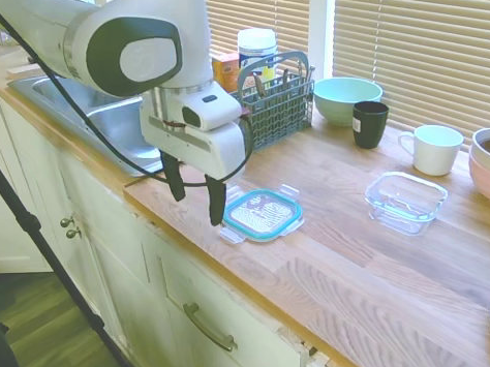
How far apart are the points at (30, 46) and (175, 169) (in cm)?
25.9
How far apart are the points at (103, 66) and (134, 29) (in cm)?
5.0
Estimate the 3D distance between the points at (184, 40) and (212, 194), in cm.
22.4
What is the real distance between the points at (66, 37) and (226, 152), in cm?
21.8
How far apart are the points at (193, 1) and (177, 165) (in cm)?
26.7
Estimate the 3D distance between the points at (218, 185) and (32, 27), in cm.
29.4
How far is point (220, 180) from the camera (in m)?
0.58
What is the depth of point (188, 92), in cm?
51.5
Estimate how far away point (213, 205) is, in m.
0.60
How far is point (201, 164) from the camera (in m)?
0.56
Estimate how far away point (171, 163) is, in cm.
63.2
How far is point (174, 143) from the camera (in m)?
0.59
